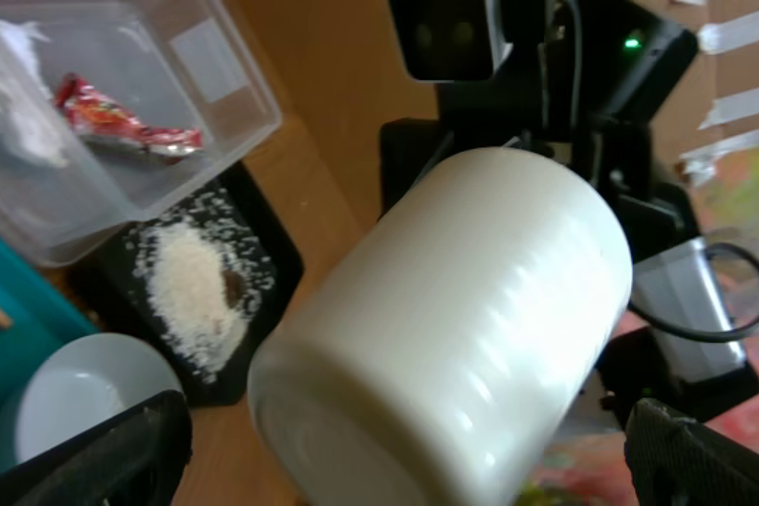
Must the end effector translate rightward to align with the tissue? no
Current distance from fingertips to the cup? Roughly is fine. Measured at the fingertips, my distance to the cup is 2cm.
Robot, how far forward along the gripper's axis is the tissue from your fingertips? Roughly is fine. The approach-axis offset between the TCP and the tissue is 25cm.
